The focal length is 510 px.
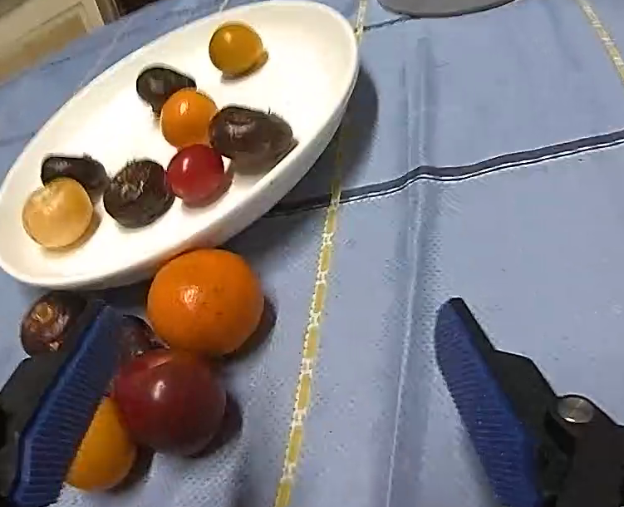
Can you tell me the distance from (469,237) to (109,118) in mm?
295

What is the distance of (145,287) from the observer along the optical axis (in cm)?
24.6

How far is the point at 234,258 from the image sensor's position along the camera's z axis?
0.651ft

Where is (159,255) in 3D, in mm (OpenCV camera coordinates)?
(-61, 2, 202)

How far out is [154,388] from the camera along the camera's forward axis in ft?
0.531

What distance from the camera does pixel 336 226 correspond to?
9.05 inches

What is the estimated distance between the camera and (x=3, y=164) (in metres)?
0.435

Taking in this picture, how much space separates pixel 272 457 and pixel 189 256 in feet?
0.275

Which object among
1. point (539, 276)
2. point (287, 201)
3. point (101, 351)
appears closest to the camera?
point (101, 351)

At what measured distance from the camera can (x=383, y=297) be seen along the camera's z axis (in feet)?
0.642

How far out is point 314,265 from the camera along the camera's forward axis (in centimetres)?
22.1

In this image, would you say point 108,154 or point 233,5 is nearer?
point 108,154

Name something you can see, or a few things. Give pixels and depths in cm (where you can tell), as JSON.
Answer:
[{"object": "brown chestnut", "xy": [47, 322], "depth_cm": 22.4}, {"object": "big orange", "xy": [204, 302], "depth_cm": 18.4}, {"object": "white plate", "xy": [76, 263]}, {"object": "red fruit", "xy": [169, 397], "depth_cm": 16.2}, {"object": "blue-clothed counter", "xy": [567, 188], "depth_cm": 19.1}]

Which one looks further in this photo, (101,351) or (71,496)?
(71,496)

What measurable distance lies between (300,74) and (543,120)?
0.157 metres

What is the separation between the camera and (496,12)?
294 millimetres

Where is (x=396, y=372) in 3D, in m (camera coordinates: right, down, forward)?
(0.029, 0.042, 0.174)

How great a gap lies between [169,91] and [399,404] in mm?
247
